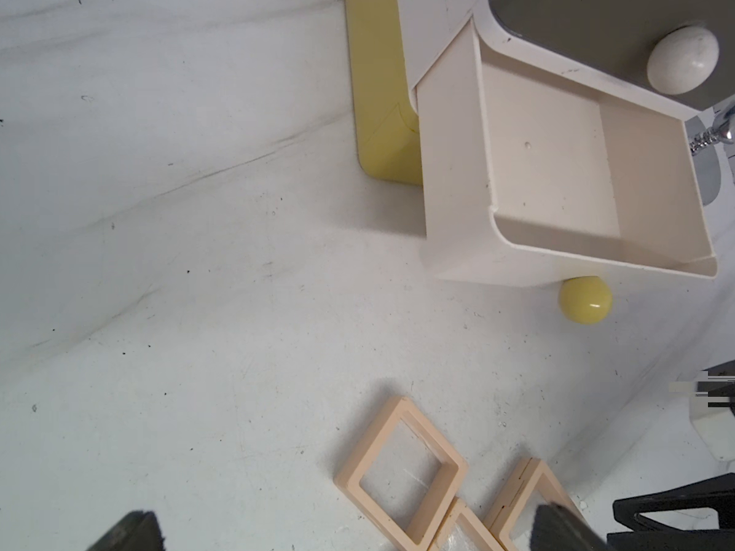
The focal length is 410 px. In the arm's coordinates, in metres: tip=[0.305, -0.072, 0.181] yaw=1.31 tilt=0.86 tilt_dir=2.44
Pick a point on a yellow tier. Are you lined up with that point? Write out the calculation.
Yellow tier: at (383, 80)
Going straight down, the gripper lands at: (207, 465)
Gap right in the picture ≈ 0.093 m
Gap up in the picture ≈ 0.238 m
Picture right, in the arm's axes = (cos(yaw), sin(yaw)) = (cos(1.31), sin(1.31)) = (0.258, 0.966)
Picture up, in the arm's axes = (-sin(yaw), cos(yaw)) = (-0.966, 0.258)
Move = gap right * picture right + gap up * picture up = 0.093 * (0.258, 0.966) + 0.238 * (-0.966, 0.258) = (-0.206, 0.151) m
Goal = tip + move = (0.305, -0.072) + (-0.206, 0.151) = (0.099, 0.079) m
Length of the move = sqrt((-0.206)^2 + 0.151^2) = 0.255 m
Lined up (within 0.02 m)? 0.255 >= 0.02, so no
